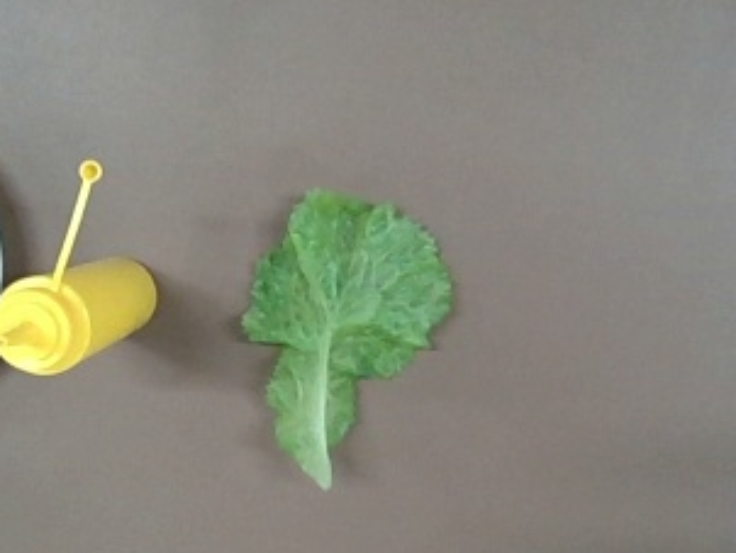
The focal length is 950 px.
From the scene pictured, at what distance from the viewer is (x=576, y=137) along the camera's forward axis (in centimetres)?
57.2

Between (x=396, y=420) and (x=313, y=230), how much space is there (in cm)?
13.1

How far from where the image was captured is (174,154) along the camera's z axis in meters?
0.575

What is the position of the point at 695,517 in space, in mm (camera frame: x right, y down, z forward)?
(209, 154, 592)

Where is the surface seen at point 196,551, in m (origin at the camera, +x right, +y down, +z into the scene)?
(-0.111, 0.179, 0.599)

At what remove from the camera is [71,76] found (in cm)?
57.1

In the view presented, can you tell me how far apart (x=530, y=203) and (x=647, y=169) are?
7.2 cm

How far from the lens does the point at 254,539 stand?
0.598m

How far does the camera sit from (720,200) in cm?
57.4

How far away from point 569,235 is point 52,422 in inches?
13.54

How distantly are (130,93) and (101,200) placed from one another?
0.067 m

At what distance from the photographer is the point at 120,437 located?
592 millimetres

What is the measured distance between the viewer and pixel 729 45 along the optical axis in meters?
0.566

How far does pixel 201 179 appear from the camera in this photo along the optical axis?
577 millimetres

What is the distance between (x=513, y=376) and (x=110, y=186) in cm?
27.3

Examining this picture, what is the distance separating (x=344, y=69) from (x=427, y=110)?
0.055 meters

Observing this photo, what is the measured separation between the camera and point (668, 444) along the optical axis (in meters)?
0.588

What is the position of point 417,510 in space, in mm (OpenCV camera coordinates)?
(32, 150, 595)
